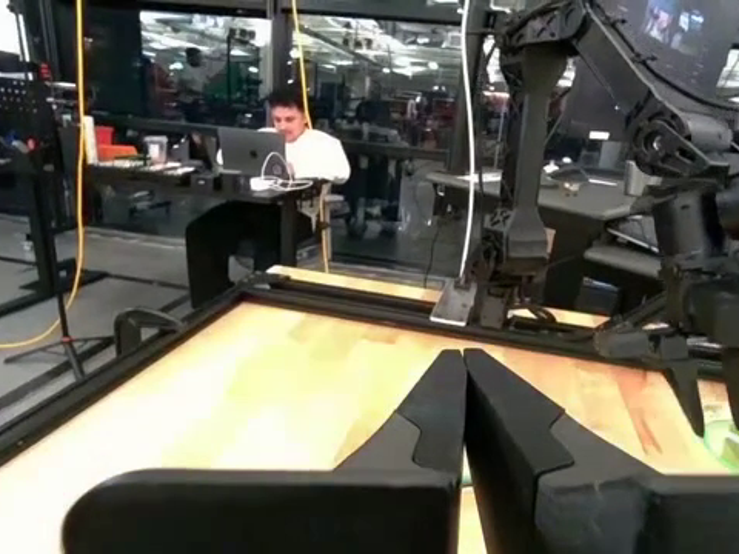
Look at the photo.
- I'm trying to figure out how much farther back the point at (239, 120) is than the point at (317, 291). Any idea, in metres?
- 2.66 metres.
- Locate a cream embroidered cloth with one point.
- No cream embroidered cloth in view.
- I'm trying to figure out if the point at (562, 256) or the table at (347, 370) is closer to the camera. Which?
- The table at (347, 370).
